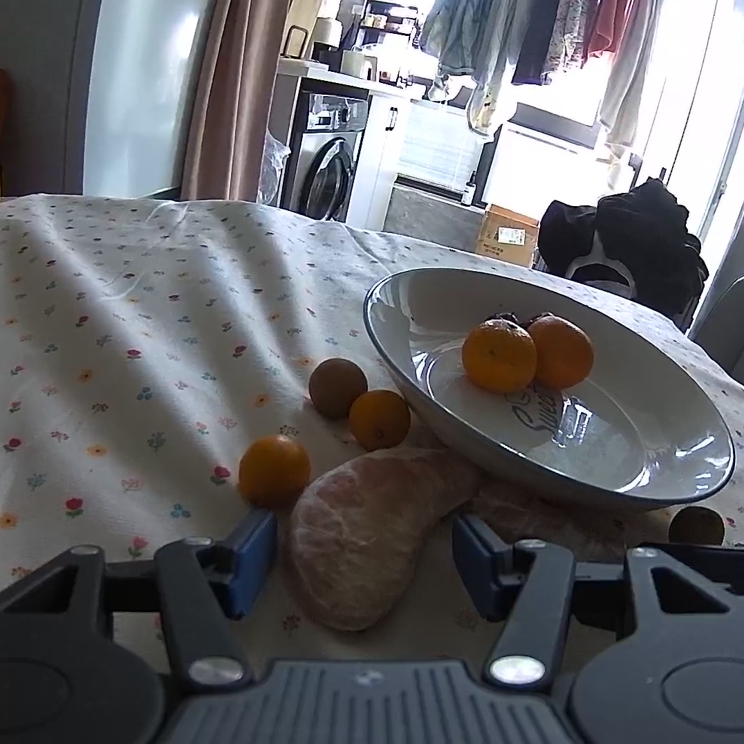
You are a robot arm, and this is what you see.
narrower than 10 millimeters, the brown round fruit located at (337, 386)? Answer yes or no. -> no
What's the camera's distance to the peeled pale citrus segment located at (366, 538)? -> Its depth is about 15.2 centimeters.
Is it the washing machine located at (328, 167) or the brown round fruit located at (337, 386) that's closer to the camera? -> The brown round fruit is the nearer one.
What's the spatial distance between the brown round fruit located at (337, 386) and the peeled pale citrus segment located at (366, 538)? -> My estimate is 8.4 centimeters.
